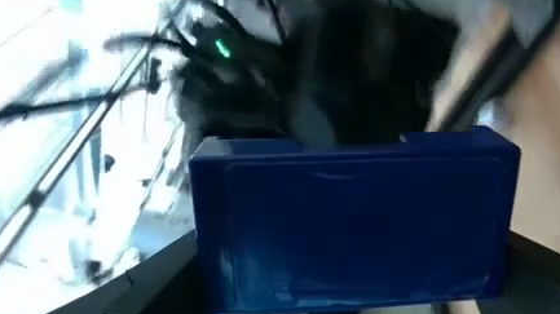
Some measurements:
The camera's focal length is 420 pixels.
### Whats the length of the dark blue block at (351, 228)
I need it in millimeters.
60 millimetres

